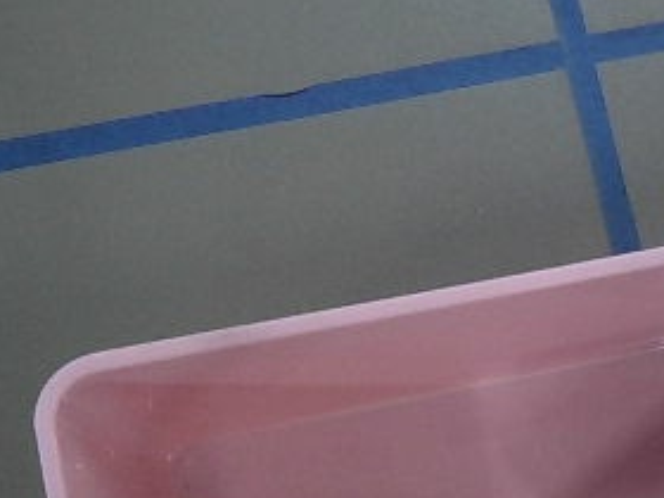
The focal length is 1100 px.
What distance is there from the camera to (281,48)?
14.64 inches

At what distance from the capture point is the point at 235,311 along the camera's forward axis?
1.146ft

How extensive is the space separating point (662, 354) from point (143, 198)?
172 mm

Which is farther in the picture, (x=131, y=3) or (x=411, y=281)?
(x=131, y=3)

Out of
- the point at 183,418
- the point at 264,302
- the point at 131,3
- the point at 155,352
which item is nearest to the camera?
the point at 155,352

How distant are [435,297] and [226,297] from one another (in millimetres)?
120

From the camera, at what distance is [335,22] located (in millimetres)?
374

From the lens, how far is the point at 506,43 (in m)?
0.372

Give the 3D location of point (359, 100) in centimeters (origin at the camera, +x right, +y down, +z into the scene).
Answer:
(0.9, -4.8, 36.7)

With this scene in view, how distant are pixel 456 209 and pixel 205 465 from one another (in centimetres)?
11.4

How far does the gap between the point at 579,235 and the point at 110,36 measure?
164 millimetres

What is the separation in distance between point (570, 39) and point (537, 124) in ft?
0.106

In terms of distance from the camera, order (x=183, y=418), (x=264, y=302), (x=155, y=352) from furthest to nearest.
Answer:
(x=264, y=302) > (x=183, y=418) > (x=155, y=352)

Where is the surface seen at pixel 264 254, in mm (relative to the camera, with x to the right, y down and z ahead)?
(-21, 2, 354)

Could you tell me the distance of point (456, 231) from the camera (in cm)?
35.5

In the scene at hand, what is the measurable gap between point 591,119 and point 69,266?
17.4 cm

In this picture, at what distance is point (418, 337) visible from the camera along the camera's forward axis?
267 millimetres

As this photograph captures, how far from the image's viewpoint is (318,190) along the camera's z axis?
1.178ft

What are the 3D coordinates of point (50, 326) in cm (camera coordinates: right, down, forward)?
(-8.6, 2.4, 34.9)

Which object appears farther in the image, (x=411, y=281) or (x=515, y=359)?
(x=411, y=281)

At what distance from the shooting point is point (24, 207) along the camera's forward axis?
1.177 feet

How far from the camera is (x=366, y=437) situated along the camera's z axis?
1.100 feet
